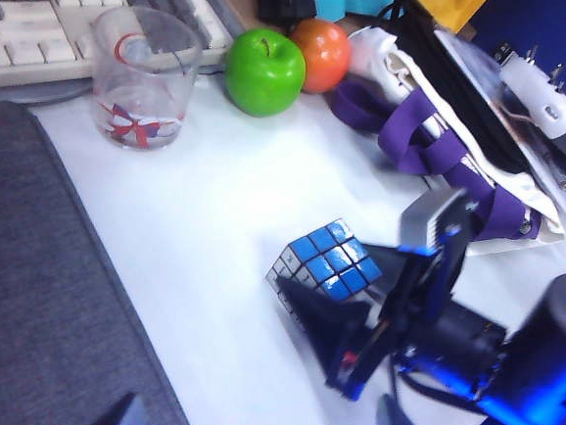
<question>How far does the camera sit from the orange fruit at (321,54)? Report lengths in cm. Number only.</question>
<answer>47.3</answer>
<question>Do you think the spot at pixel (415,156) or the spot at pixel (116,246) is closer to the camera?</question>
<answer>spot at pixel (116,246)</answer>
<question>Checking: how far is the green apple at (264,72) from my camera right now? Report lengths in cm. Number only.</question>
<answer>42.3</answer>
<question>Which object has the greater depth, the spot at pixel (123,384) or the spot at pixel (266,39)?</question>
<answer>spot at pixel (266,39)</answer>
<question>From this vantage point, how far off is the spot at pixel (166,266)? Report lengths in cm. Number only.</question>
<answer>34.4</answer>
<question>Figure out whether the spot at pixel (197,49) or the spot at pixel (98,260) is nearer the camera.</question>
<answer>spot at pixel (98,260)</answer>
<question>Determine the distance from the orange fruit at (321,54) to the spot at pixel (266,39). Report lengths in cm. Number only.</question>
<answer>6.8</answer>
